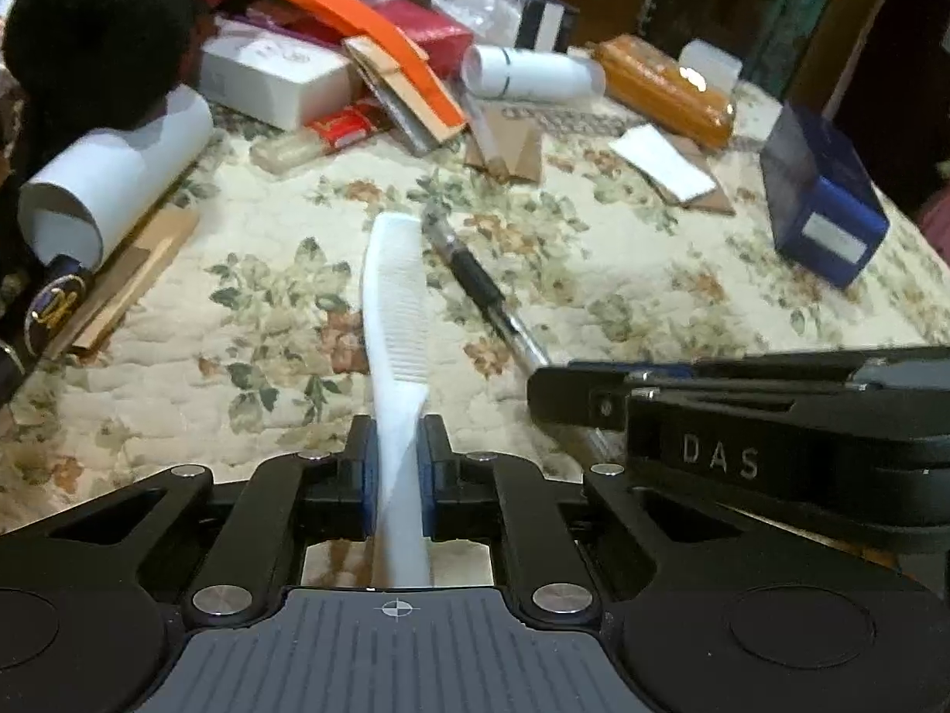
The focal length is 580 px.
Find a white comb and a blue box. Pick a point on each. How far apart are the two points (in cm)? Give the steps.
White comb: pixel (394, 301), depth ~ 21.0 cm
Blue box: pixel (821, 200), depth ~ 27.2 cm
Gap across the image ~ 26.0 cm
Depth gap = 27.2 - 21.0 = 6.2 cm
Straight-line distance = sqrt(gap across the image**2 + depth gap**2) = sqrt(26.0**2 + 6.2**2) = 26.7 cm
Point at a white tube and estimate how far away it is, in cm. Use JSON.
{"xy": [533, 74], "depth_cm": 35.7}
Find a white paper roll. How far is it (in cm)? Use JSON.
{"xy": [113, 177], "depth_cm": 18.8}
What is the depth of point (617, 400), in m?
0.154
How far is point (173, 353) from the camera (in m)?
0.185
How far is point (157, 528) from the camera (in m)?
0.074
